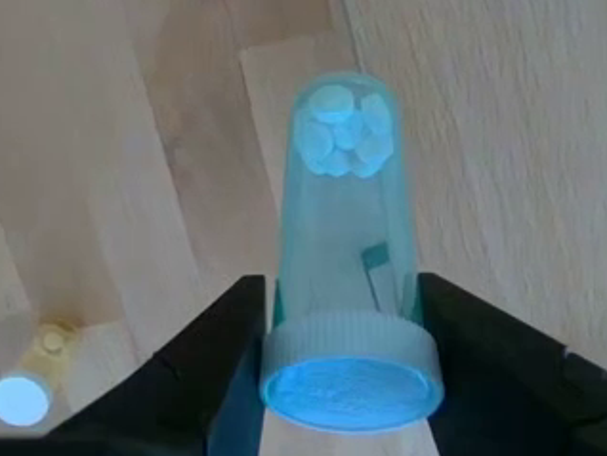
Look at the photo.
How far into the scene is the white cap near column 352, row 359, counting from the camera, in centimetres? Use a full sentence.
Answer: Seen from the camera, the white cap near column 352, row 359 lies at a depth of 8.0 cm.
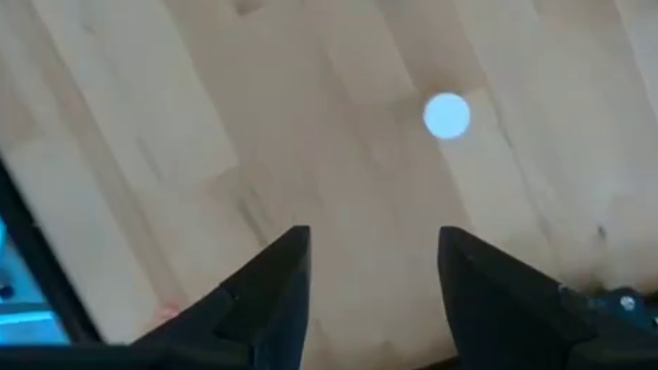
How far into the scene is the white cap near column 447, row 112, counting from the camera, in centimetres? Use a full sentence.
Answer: Seen from the camera, the white cap near column 447, row 112 lies at a depth of 26.9 cm.
